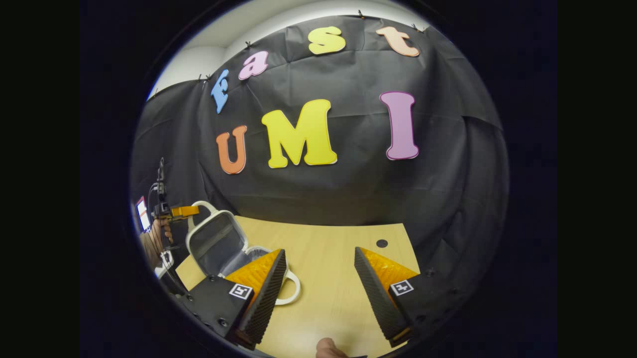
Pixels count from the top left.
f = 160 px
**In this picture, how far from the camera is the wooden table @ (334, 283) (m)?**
approx. 0.497 m

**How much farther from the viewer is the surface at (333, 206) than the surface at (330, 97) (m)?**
approx. 0.231 m

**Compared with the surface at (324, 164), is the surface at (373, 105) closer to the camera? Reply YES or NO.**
YES

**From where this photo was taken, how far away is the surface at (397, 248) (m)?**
approx. 0.604 m

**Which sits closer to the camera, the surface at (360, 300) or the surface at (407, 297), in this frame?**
the surface at (407, 297)

